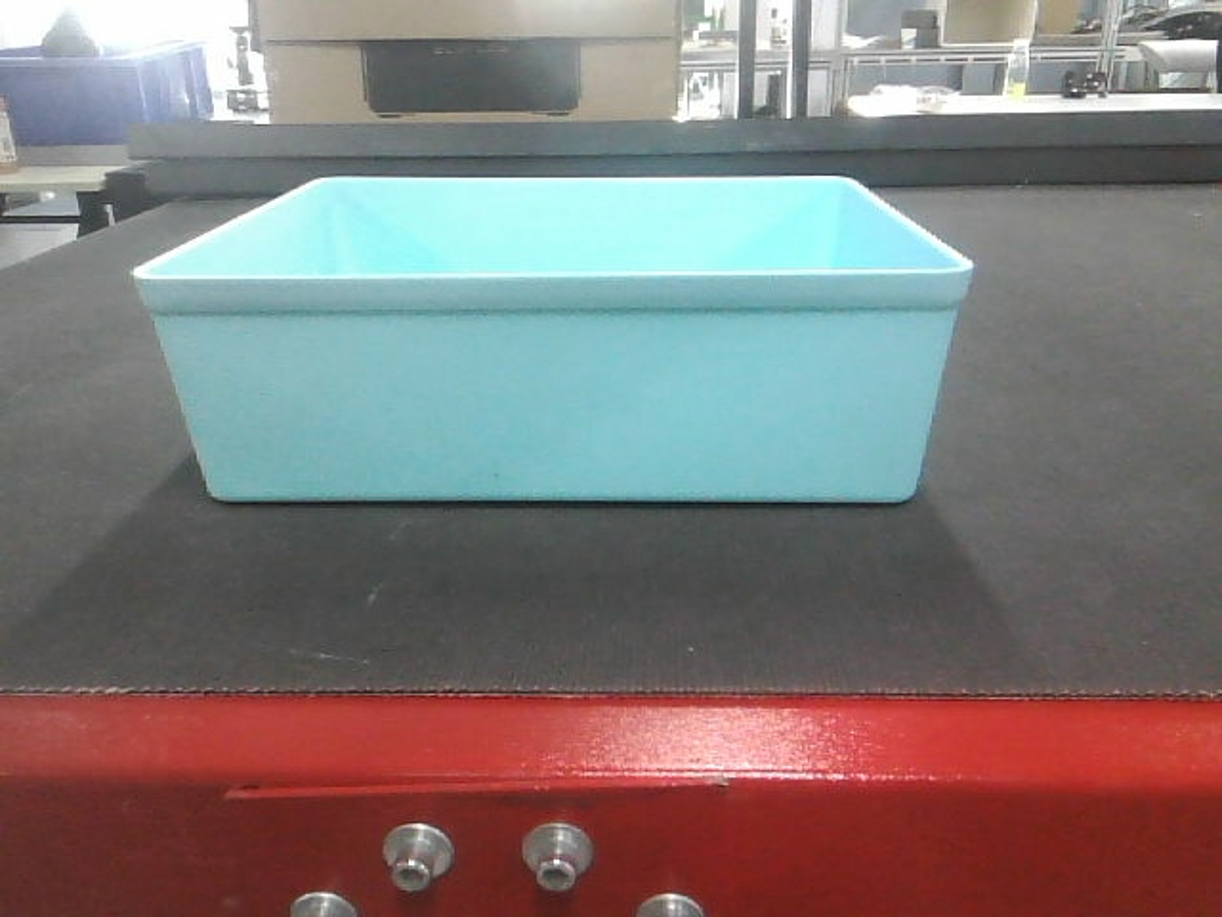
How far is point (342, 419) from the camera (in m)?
0.380
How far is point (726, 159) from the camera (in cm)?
108.2
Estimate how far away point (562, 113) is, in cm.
109.5
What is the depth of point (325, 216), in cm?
56.9
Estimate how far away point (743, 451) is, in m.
0.381
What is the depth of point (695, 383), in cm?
36.9
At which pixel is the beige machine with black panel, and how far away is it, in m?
(323, 60), 1.097 m
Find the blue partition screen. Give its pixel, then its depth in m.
(48, 98), 1.800 m
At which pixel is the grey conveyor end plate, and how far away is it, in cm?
(911, 153), 107.2 cm
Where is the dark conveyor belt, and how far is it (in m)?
(1060, 526), 0.376 m
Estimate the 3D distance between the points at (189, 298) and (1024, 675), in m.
0.320
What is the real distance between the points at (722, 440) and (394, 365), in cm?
13.4
